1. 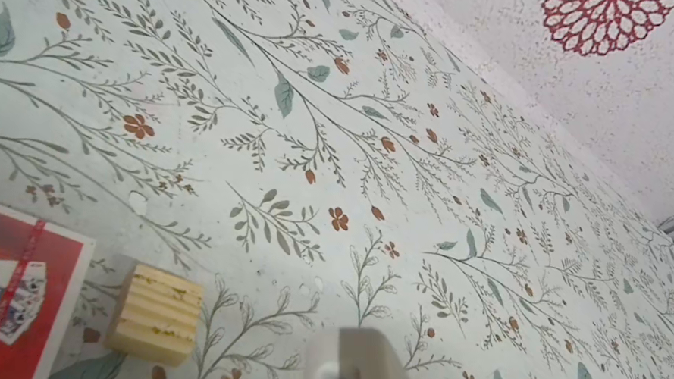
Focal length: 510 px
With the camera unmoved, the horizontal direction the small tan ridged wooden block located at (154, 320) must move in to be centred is right.
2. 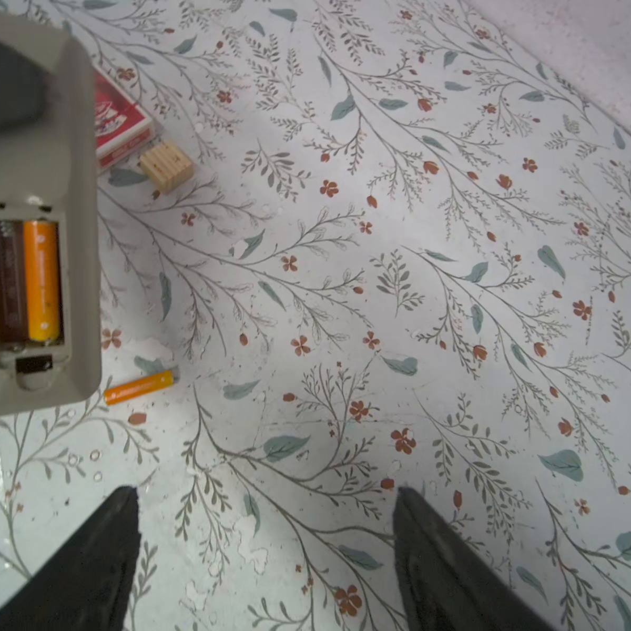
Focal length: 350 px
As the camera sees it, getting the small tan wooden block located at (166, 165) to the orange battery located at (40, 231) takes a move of 0.002 m left, 0.078 m down and 0.152 m back.
